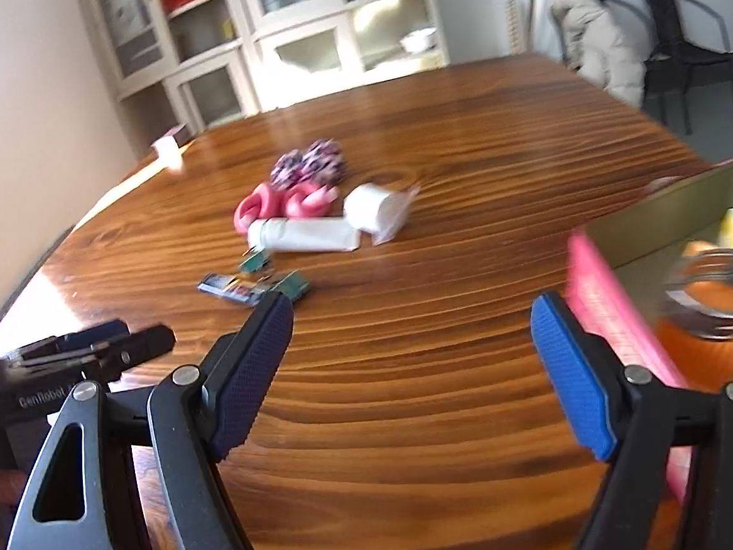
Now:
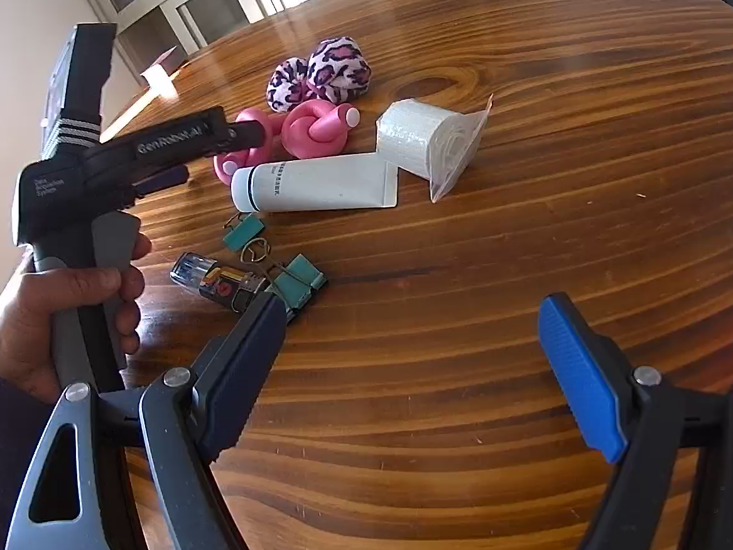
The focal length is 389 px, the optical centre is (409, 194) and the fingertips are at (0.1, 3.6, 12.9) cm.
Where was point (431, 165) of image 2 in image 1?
[376, 225]
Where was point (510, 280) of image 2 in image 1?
[420, 286]
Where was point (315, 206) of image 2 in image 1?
[304, 248]
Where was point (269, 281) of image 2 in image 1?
[273, 287]
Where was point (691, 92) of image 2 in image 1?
[569, 176]
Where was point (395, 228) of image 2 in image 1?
[354, 261]
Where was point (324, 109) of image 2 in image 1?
[313, 189]
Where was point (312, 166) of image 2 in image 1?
[303, 225]
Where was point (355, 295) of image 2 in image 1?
[327, 295]
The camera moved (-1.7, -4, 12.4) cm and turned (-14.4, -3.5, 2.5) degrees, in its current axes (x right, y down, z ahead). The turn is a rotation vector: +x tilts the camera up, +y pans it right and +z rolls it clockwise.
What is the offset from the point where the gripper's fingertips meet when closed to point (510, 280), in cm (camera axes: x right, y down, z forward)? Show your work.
Same point in image 1: (420, 286)
Lens distortion: small
Without the rotation = (420, 286) rotated by (14.4, 3.5, -2.5) degrees = (445, 186)
Disparity in y = 186 - 280 = -94 px
Pixels from centre = 186 - 194 = -8 px
Depth = (focal length × move down - pixels from centre × move ahead) / disparity = (389 × (-4) - (-8) × 12.4) / (-94) = (-1556 - (-99.2)) / (-94) = -1456.8 / (-94) = 15.5 cm
Right of the camera ≈ 4.2 cm
Down from the camera ≈ 3.6 cm
Offset = (right, down, depth) - fingertips = (4.2, 3.6, 15.5) - (0.1, 3.6, 12.9) = (4.1, 0.0, 2.6) cm
Would the fingertips close on that exact spot? no
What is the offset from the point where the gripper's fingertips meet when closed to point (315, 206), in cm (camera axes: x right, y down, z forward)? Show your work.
Same point in image 1: (304, 248)
Lens distortion: small
Without the rotation = (304, 248) rotated by (14.4, 3.5, -2.5) degrees = (330, 154)
Disparity in y = 154 - 206 = -52 px
Pixels from centre = 154 - 194 = -40 px
Depth = (focal length × move down - pixels from centre × move ahead) / disparity = (389 × (-4) - (-40) × 12.4) / (-52) = (-1556 - (-496)) / (-52) = -1060 / (-52) = 20.4 cm
Right of the camera = (x - centre x) × depth / focal length = (315 - 409) × 20.4 / 389 = -4.9 cm
Down from the camera = (y - centre y) × depth / focal length = (206 - 194) × 20.4 / 389 = 0.6 cm
Offset = (right, down, depth) - fingertips = (-4.9, 0.6, 20.4) - (0.1, 3.6, 12.9) = (-5.0, -3.0, 7.5) cm
Would the fingertips close on that exact spot? no
